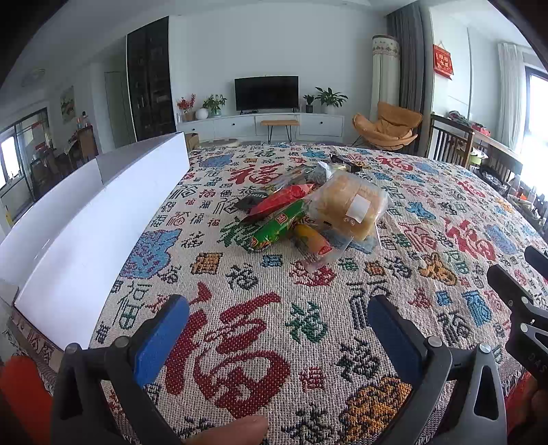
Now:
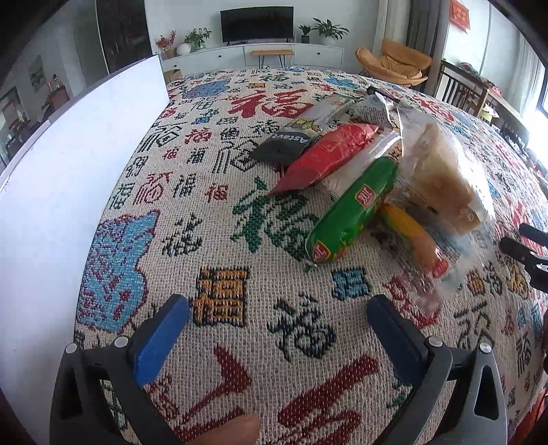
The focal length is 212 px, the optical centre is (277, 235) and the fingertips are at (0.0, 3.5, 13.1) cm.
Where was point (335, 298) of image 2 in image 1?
[261, 266]
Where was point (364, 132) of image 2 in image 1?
[301, 189]
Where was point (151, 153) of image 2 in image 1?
[178, 200]
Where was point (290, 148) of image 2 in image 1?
[256, 200]
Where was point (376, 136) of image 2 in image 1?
[311, 190]
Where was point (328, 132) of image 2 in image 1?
[278, 190]
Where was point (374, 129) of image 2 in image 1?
[310, 186]
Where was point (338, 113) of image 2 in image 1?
[297, 179]
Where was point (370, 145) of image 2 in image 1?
[303, 196]
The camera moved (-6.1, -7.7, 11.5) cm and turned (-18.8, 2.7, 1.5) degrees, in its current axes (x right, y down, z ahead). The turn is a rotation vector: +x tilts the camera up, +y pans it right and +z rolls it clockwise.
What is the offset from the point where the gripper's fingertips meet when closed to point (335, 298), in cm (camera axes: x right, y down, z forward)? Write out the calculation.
In image 1: (261, 266)
Lens distortion: small
Without the rotation = (261, 266) rotated by (18.8, -2.7, -1.5) degrees = (251, 196)
Parallax in y = 196 − 298 = -102 px
Pixels from centre = 196 − 235 = -39 px
Depth = (focal length × move down − pixels from centre × move ahead) ÷ parallax = (212 × (-7.7) − (-39) × 11.5) ÷ (-102) = (-1632.4 − (-448.5)) ÷ (-102) = -1183.9 ÷ (-102) = 11.6 cm
Right of the camera ≈ 3.4 cm
Down from the camera ≈ 3.6 cm
Offset = (right, down, depth) − fingertips = (3.4, 3.6, 11.6) − (0.0, 3.5, 13.1) = (3.4, 0.1, -1.5) cm
Between the fingers? maybe
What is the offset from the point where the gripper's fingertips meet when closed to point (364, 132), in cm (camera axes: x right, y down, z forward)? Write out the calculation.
In image 1: (301, 189)
Lens distortion: too large to triangulate
Depth ≈ 16.7 cm
Right of the camera ≈ 8.1 cm
Down from the camera ≈ -9.6 cm
Offset = (right, down, depth) − fingertips = (8.1, -9.6, 16.7) − (0.0, 3.5, 13.1) = (8.1, -13.1, 3.6) cm
Between the fingers? no
